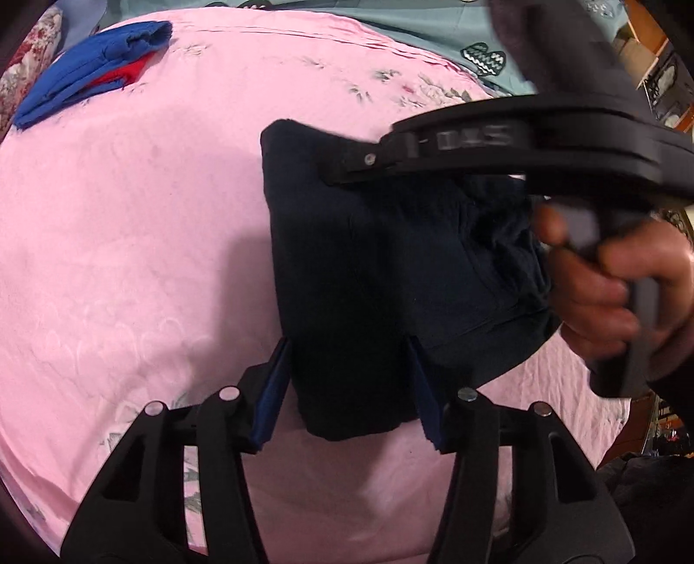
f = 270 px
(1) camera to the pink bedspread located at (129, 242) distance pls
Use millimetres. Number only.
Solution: 124
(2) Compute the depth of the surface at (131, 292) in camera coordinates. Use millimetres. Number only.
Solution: 114
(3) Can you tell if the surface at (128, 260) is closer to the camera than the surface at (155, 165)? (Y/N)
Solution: Y.
